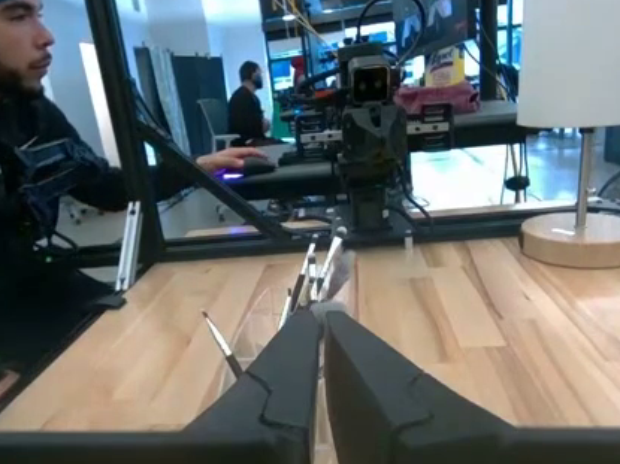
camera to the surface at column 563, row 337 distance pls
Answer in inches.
Approximately 18.1 inches.
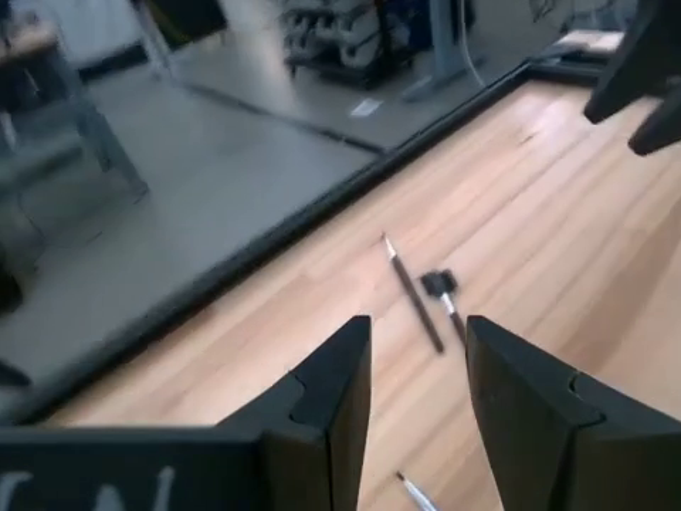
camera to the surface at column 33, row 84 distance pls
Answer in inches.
Approximately 86.5 inches.
